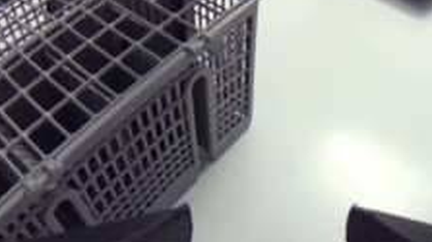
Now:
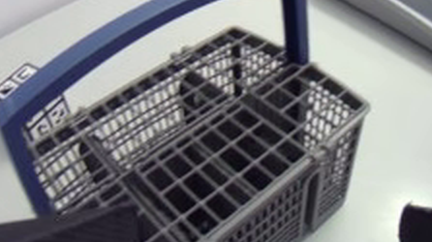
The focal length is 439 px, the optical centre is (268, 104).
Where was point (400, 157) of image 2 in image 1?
[314, 71]
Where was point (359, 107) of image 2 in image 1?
out of view
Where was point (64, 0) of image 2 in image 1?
out of view
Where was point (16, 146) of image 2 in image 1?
out of view
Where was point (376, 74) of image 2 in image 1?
out of view
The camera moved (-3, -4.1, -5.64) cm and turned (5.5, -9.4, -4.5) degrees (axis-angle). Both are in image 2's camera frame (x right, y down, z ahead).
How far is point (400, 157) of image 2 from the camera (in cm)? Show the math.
Same point in image 1: (314, 71)
Lens distortion: too large to triangulate
Depth ≈ 42.3 cm
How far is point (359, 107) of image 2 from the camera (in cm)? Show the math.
Same point in image 1: out of view, so can't triangulate
Depth ≈ 30.6 cm
